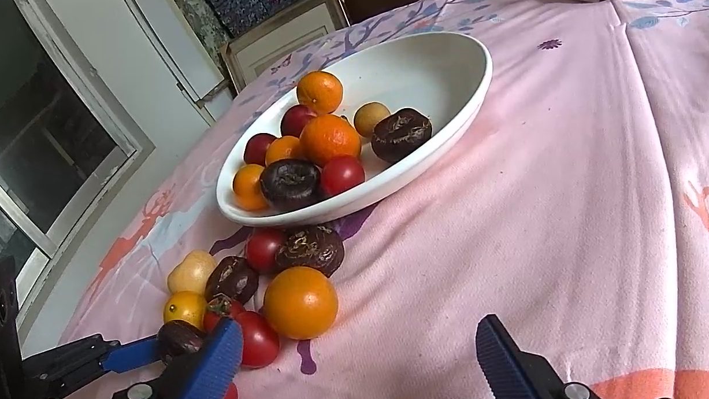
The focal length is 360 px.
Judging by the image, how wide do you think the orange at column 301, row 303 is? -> Approximately 3.7 cm.
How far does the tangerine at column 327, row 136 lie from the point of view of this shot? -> Approximately 23.7 cm.
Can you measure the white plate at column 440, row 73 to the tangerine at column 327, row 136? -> Approximately 13.6 cm.
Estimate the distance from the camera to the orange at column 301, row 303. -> Approximately 16.2 cm.
